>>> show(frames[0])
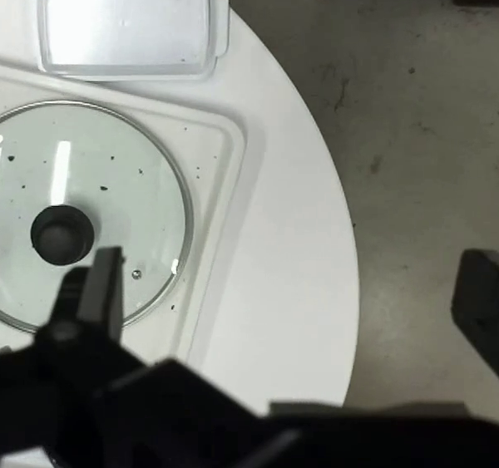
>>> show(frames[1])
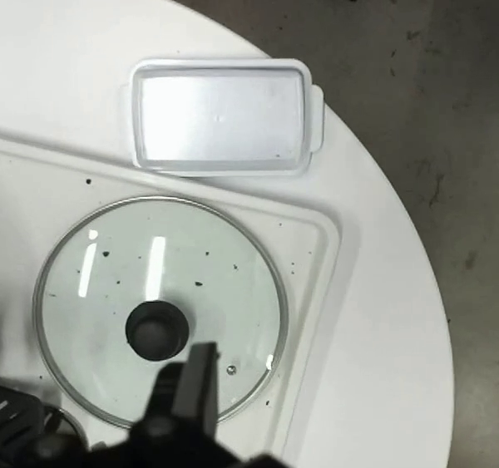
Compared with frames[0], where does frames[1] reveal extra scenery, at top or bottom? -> Top
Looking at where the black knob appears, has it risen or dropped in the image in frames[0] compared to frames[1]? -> Risen
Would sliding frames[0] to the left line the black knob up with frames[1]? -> No
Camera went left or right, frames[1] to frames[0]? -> Right
